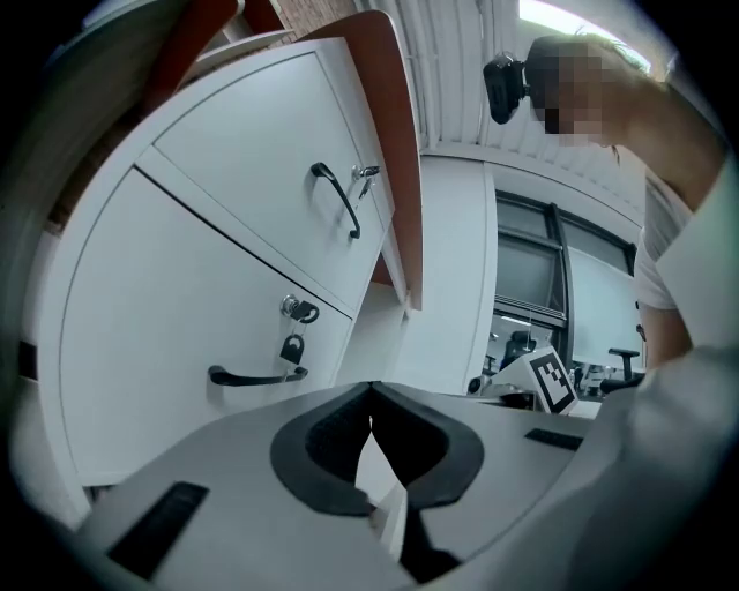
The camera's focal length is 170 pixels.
Query: What's the camera depth reading for the spot at (252,371)?
Result: 13 cm
Query: Along the viewing direction, how far away is the spot at (426,378)?
Result: 104 cm
Query: Which is nearer to us in this shot, the spot at (407,217) or the spot at (319,240)?
Result: the spot at (319,240)
Query: What's the camera's distance to the spot at (452,274)?
Result: 123 cm
Query: which one closer to camera, the spot at (512,217) or the spot at (408,226)?
Result: the spot at (408,226)
Query: how far the spot at (319,240) from the spot at (512,217)
Result: 249 cm
Query: How far does the spot at (408,226) sit from the spot at (252,371)?
Result: 43 cm
